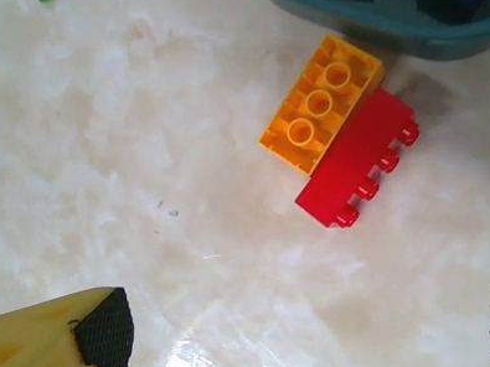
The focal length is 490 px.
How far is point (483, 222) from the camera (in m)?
0.23
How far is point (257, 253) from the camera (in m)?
0.25
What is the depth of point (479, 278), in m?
0.22
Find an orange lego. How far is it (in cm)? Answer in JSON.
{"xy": [341, 73], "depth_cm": 23.7}
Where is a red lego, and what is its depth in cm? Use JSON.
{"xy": [341, 181], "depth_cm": 21.3}
